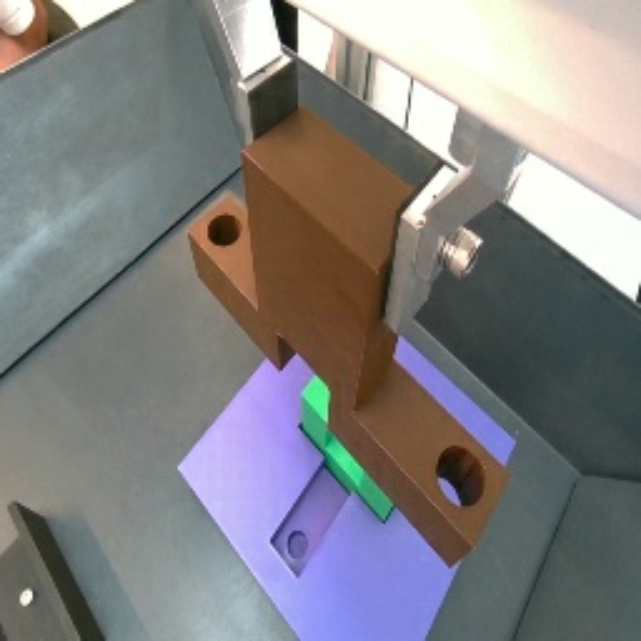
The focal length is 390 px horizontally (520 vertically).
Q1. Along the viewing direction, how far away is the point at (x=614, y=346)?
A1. 13.6 inches

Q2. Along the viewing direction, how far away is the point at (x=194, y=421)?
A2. 17.2 inches

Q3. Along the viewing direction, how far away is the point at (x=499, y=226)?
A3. 15.2 inches

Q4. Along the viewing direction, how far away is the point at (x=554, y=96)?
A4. 2.4 inches

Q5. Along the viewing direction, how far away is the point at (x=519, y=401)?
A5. 17.3 inches

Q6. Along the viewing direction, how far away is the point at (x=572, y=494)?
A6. 15.9 inches

